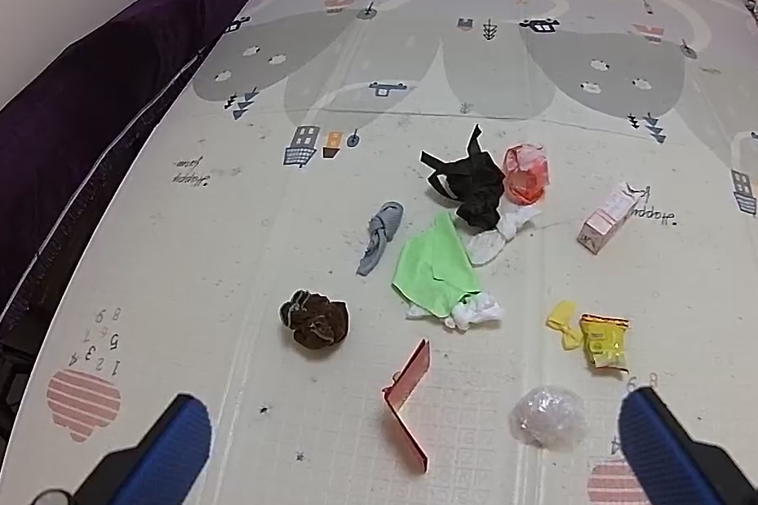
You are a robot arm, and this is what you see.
The yellow snack packet located at <605, 344> and the brown crumpled ball located at <316, 321> are 0.36 m apart.
A straight line from the purple cushion located at <29, 210> to the grey sock located at <382, 236> would be 0.63 m long.
The z-distance from the camera to the folded red card located at <414, 372> is 0.58 m.
The 3D distance between the black bag located at <467, 181> and the green cloth located at <435, 267> comes to 0.14 m.
